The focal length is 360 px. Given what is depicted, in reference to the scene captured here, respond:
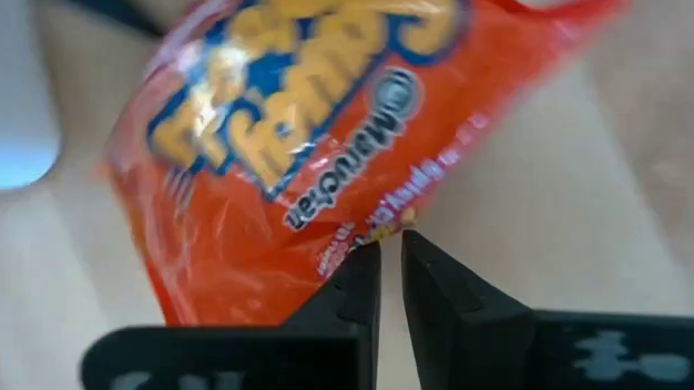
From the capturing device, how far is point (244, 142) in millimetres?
103

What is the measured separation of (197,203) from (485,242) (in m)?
0.10

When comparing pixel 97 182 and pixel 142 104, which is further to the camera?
pixel 97 182

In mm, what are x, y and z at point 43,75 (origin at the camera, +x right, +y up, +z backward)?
(-149, 58, -176)

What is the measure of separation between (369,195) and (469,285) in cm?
3.8

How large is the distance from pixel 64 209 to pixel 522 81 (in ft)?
0.69

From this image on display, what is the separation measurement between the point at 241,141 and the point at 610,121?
116 mm

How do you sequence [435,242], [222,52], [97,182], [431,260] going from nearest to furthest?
1. [431,260]
2. [222,52]
3. [435,242]
4. [97,182]

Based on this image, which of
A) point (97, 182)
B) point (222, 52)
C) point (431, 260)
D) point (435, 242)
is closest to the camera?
point (431, 260)

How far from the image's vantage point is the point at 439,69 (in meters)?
0.09

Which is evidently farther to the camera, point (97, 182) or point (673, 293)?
point (97, 182)

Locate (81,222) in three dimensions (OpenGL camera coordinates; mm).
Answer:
(-131, -13, -177)

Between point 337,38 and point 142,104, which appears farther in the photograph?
point 142,104

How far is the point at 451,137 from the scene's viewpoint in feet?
0.32

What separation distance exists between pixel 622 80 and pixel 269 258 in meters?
0.12

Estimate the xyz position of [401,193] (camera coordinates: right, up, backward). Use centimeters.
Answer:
(1.5, 0.0, -10.0)

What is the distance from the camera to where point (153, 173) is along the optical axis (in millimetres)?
116

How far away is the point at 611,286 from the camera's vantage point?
11.8cm

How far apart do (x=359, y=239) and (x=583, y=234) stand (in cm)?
7.8

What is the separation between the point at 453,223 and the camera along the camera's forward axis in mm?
130

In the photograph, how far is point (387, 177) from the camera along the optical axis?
9.8 centimetres

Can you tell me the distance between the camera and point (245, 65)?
0.339 ft

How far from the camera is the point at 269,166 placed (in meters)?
0.10
